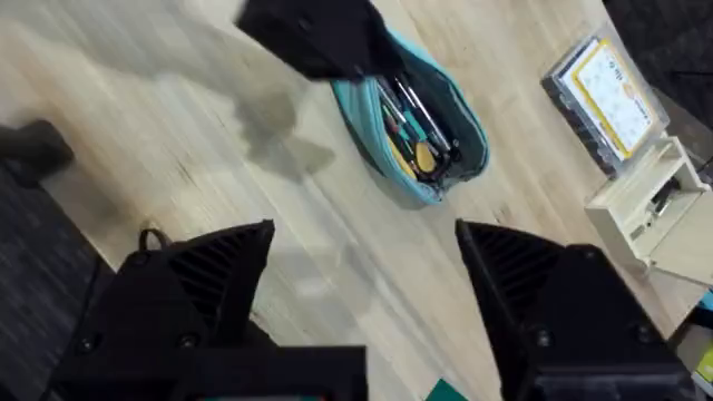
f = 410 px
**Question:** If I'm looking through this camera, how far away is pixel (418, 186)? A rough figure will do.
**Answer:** 48 cm, roughly.

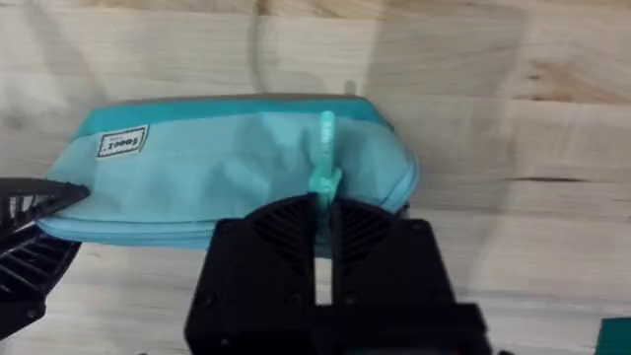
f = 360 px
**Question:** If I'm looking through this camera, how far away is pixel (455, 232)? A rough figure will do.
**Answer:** 29 cm, roughly.

